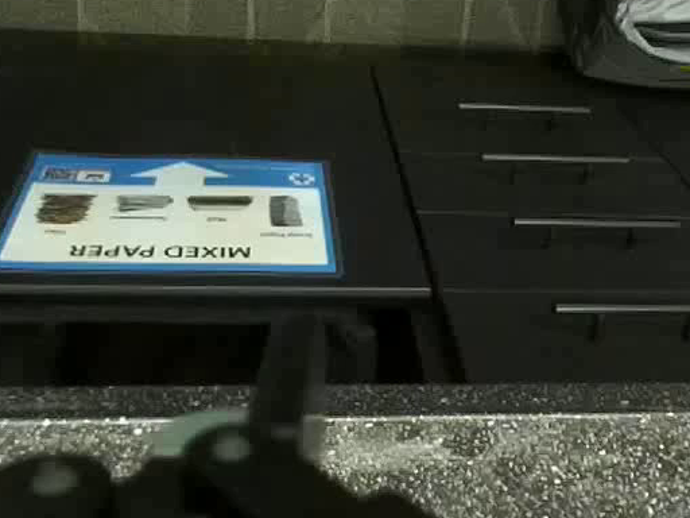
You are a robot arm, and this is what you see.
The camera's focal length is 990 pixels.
<question>Checking: how far is pixel (422, 84) from pixel (26, 64)? I need it in millimeters. Answer in JSON.</question>
<answer>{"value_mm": 484}</answer>
<question>Checking: how far is pixel (84, 483) from pixel (471, 229)? I need it in millimeters. Answer in JSON.</question>
<answer>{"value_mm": 803}</answer>
<question>Checking: how far is pixel (399, 146) from pixel (402, 201)? I need it in millimeters. Answer in JSON.</question>
<answer>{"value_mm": 134}</answer>
<question>What is the distance between the camera and pixel (399, 146)? I need it in millimeters. Answer in JSON.</question>
<answer>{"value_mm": 1057}</answer>
